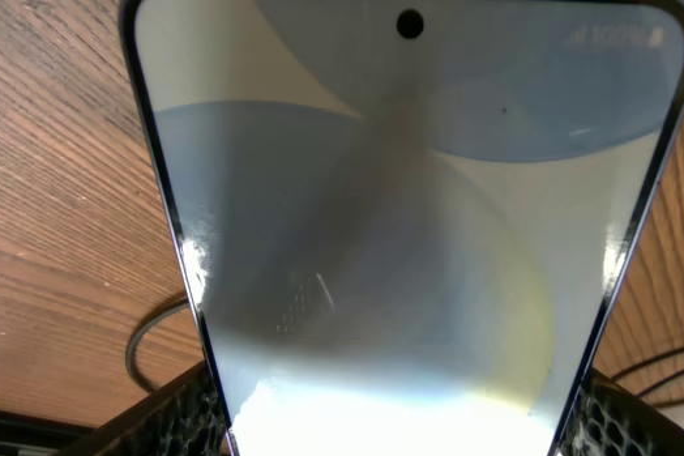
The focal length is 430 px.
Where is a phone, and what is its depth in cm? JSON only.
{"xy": [409, 148], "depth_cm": 6.3}
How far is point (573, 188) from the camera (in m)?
0.066
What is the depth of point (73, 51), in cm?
10.9
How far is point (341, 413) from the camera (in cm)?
9.0
